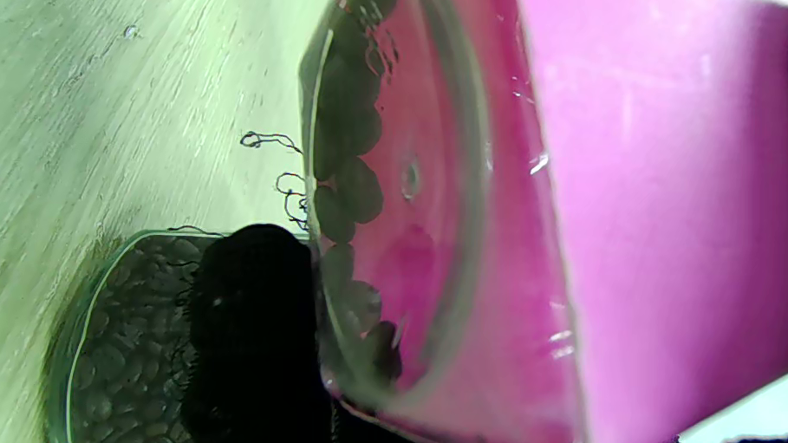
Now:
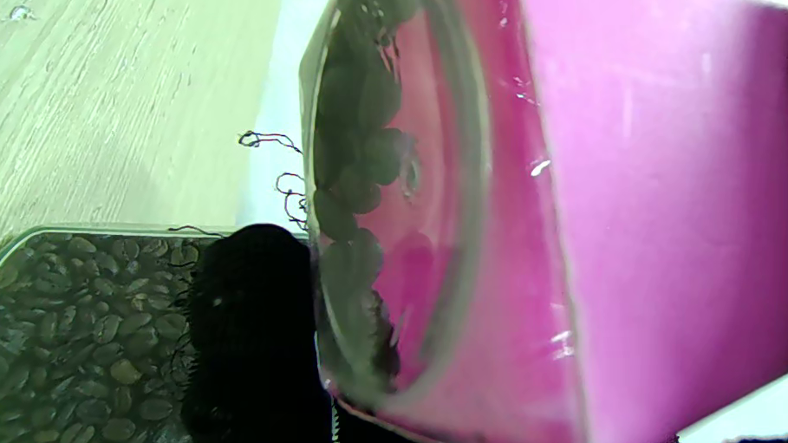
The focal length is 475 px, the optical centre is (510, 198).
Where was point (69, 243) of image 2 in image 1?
[174, 245]
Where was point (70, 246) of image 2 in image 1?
[175, 248]
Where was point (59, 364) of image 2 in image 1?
[170, 358]
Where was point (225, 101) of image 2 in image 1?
[290, 121]
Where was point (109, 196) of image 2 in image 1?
[197, 206]
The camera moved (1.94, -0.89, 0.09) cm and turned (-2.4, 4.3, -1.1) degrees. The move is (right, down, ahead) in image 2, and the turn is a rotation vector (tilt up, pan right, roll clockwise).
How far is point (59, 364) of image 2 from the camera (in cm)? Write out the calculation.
In image 1: (170, 358)
Lens distortion: too large to triangulate
Depth ≈ 16.0 cm
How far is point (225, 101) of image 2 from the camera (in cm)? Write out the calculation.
In image 1: (290, 121)
Lens distortion: small
With the camera's turn undone = (290, 121) rotated by (2.4, -4.3, 1.1) degrees = (245, 92)
Disparity in x = 245 - 225 = 20 px
Pixels from centre = 245 - 510 = -265 px
Depth = (focal length * move right - pixels from centre * move ahead) / disparity = (475 * 1.94 - (-265) * 0.09) / 20 = (921.5 - (-23.85)) / 20 = 945.35 / 20 = 47.3 cm
